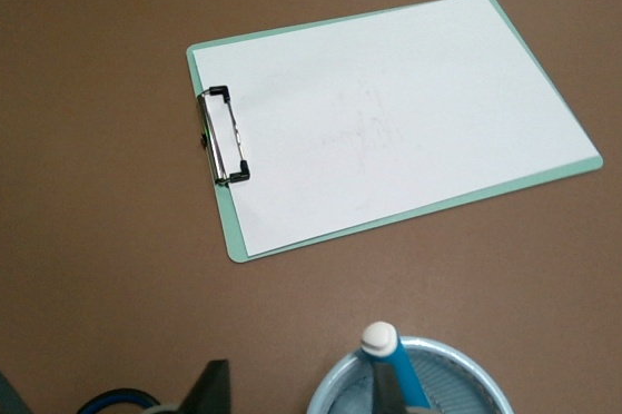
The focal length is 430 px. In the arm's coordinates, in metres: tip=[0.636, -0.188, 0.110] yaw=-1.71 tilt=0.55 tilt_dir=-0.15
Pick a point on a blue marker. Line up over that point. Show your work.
Blue marker: pixel (382, 344)
Spot straight below the gripper: (313, 402)
Error right in the picture ≈ 0.030 m
Error up in the picture ≈ 0.014 m
Picture right, in the arm's axes = (cos(yaw), sin(yaw)) = (cos(-1.71), sin(-1.71)) = (-0.139, -0.990)
Picture up, in the arm's axes = (-sin(yaw), cos(yaw)) = (0.990, -0.139)
Move = error right × picture right + error up × picture up = 0.030 × (-0.139, -0.990) + 0.014 × (0.990, -0.139) = (0.010, -0.032) m
New position = tip + move = (0.636, -0.188) + (0.010, -0.032) = (0.646, -0.220) m
Distance to move = √(0.010² + (-0.032)²) = 0.034 m
Lined up before moving (within 0.02 m)? 0.034 ≥ 0.02, so no
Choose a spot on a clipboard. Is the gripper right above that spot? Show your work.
Clipboard: pixel (555, 168)
Spot straight below the gripper: (313, 402)
Error right in the picture ≈ 0.195 m
Error up in the picture ≈ 0.173 m
Picture right, in the arm's axes = (cos(yaw), sin(yaw)) = (cos(-1.71), sin(-1.71)) = (-0.139, -0.990)
Picture up, in the arm's axes = (-sin(yaw), cos(yaw)) = (0.990, -0.139)
Move = error right × picture right + error up × picture up = 0.195 × (-0.139, -0.990) + 0.173 × (0.990, -0.139) = (0.144, -0.217) m
New position = tip + move = (0.636, -0.188) + (0.144, -0.217) = (0.780, -0.405) m
Distance to move = √(0.144² + (-0.217)²) = 0.260 m
Lined up (within 0.02 m)? 0.260 ≥ 0.02, so no
